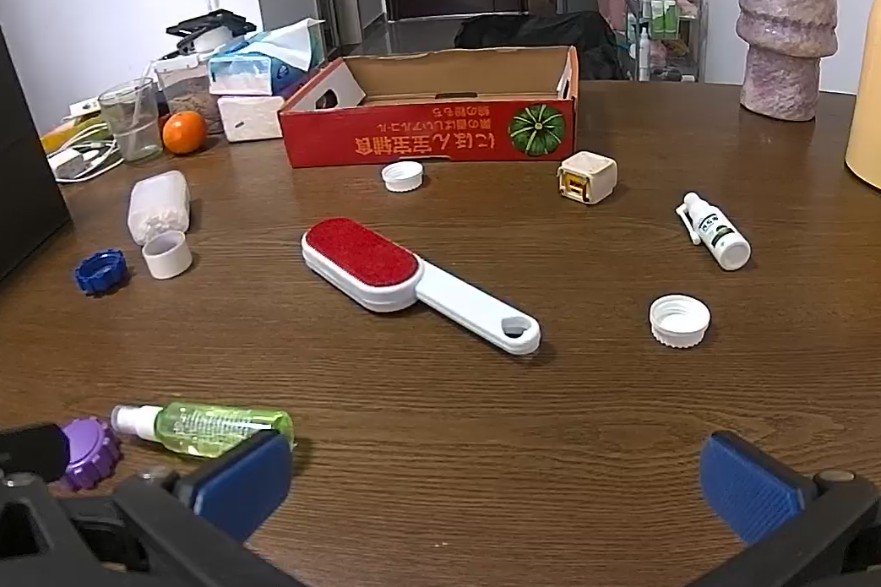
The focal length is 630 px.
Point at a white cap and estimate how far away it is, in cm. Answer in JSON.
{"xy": [681, 319], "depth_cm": 41.5}
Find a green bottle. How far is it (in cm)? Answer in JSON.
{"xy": [202, 430], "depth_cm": 33.5}
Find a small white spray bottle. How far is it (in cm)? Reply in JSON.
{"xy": [704, 220], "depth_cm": 50.2}
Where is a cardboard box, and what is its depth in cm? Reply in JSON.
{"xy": [380, 128], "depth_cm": 65.3}
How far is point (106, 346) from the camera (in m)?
0.45
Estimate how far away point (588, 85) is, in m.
0.87
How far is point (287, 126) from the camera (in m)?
0.66
